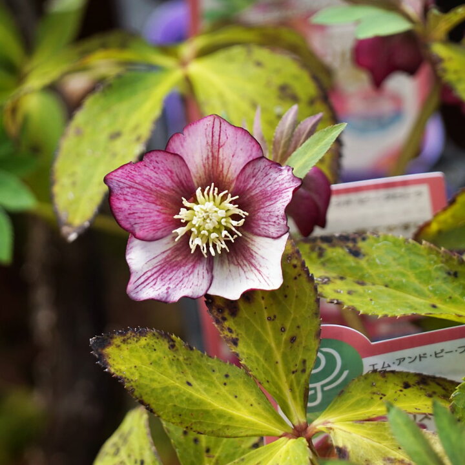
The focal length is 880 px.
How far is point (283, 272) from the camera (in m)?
0.301
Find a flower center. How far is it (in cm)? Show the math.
Pixel: (210, 220)
Edge pixels: (192, 252), (227, 191)
Size in pixels = sqrt((227 - 192)^2 + (252 - 191)^2) = 70 px
True size: about 2.5 cm
Distance = focal length * true size / size in pixels = 880 * 2.5 / 70 = 31.4 cm
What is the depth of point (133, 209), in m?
0.301
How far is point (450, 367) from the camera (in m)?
0.325
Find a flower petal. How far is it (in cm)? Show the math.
Pixel: (215, 151)
Edge pixels: (168, 143), (260, 156)
Size in pixels = sqrt((260 - 168)^2 + (156 - 143)^2) = 93 px
True size: about 3.2 cm
Distance = focal length * true size / size in pixels = 880 * 3.2 / 93 = 30.3 cm
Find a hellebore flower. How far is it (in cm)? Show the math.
Pixel: (203, 214)
Edge pixels: (128, 285), (267, 159)
Size in pixels = sqrt((267 - 128)^2 + (285 - 159)^2) = 188 px
True size: about 6.5 cm
Distance = focal length * true size / size in pixels = 880 * 6.5 / 188 = 30.4 cm
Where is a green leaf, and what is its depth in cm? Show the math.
Pixel: (188, 385)
Edge pixels: (93, 338), (289, 431)
Size in pixels = sqrt((289 - 93)^2 + (431 - 338)^2) = 217 px
True size: about 7.2 cm
Distance = focal length * true size / size in pixels = 880 * 7.2 / 217 = 29.2 cm
